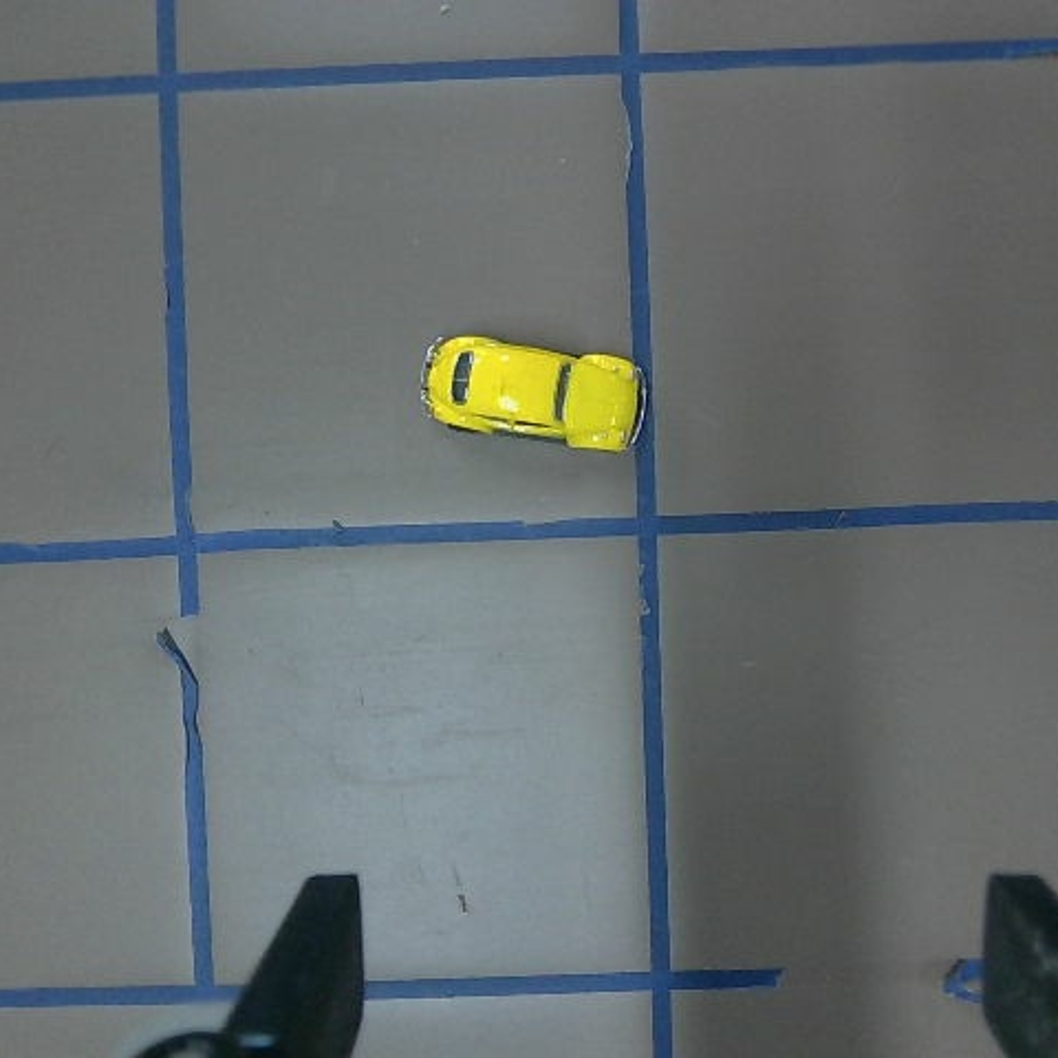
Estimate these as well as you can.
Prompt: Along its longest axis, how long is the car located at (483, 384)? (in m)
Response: Around 0.111 meters long.

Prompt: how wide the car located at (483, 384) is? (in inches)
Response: Just about 1.7 inches.

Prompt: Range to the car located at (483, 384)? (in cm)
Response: Roughly 49.9 centimeters from the viewpoint.

